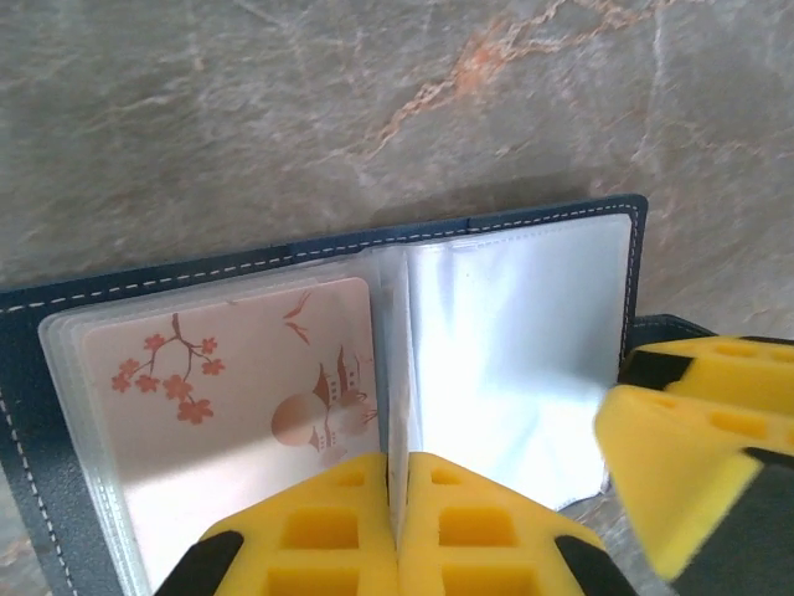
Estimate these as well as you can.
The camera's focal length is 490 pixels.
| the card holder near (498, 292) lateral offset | 26 mm right |
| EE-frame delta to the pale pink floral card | 36 mm left, 7 mm up, 14 mm forward |
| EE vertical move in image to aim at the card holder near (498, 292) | up |
